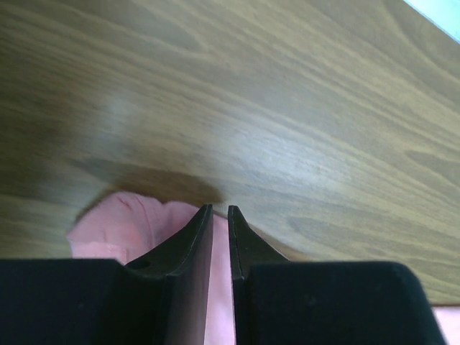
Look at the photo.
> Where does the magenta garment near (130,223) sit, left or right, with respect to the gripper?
left
